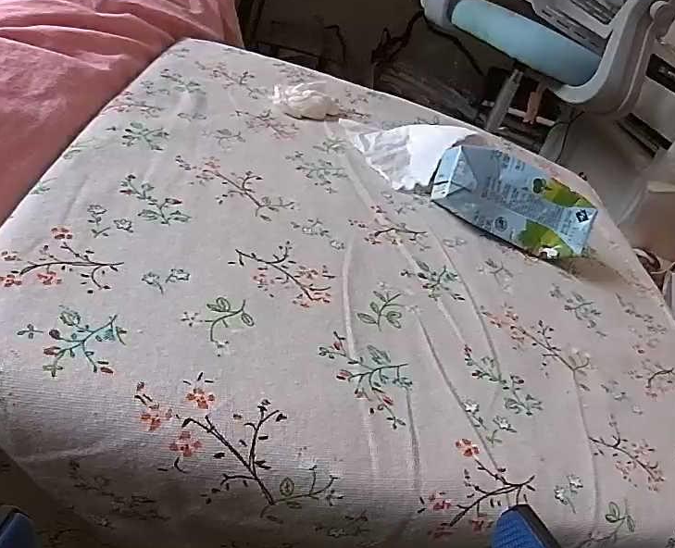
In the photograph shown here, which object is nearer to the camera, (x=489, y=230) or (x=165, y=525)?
(x=165, y=525)

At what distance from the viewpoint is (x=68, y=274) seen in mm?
232

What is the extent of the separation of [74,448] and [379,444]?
0.118 meters

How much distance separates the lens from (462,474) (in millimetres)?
221

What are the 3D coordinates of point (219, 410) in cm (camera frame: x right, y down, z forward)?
(-4.3, 5.0, 20.3)

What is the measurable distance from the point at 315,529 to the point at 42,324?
0.136 metres

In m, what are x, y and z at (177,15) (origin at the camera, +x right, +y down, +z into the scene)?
(-0.167, -0.295, 0.575)

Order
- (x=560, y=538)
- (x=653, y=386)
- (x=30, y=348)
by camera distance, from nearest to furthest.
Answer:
(x=30, y=348) < (x=560, y=538) < (x=653, y=386)

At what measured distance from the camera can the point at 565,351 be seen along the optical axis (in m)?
0.332

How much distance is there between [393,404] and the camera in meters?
0.241

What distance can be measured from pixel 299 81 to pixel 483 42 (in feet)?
1.778

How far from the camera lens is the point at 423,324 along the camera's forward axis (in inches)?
11.87

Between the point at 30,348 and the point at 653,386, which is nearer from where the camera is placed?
the point at 30,348

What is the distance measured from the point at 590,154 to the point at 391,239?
1066 millimetres

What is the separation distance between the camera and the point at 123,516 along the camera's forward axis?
0.199 metres

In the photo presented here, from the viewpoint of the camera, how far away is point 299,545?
0.690 feet

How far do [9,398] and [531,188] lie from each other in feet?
1.217

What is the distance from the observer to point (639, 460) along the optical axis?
0.271m

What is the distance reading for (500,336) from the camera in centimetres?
31.8

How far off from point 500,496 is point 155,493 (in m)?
0.141

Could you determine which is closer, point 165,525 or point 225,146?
point 165,525

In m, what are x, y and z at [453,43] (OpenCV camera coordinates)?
(0.369, -0.713, 1.641)

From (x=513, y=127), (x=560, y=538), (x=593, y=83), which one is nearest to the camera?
(x=560, y=538)
